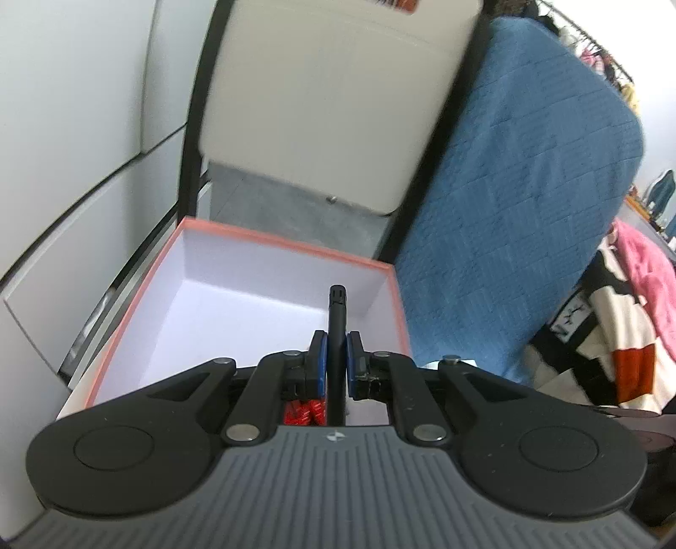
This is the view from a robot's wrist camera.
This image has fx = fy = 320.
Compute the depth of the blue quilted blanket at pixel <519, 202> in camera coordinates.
roughly 41.9 cm
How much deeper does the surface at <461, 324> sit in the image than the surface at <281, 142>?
roughly 13.8 cm
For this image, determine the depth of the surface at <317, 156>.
roughly 41.9 cm
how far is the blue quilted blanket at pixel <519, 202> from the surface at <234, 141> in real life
roughly 43.2 cm
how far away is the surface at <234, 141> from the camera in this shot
roughly 42.0 cm
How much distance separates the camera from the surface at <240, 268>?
roughly 47.0 cm
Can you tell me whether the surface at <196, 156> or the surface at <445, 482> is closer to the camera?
the surface at <445, 482>
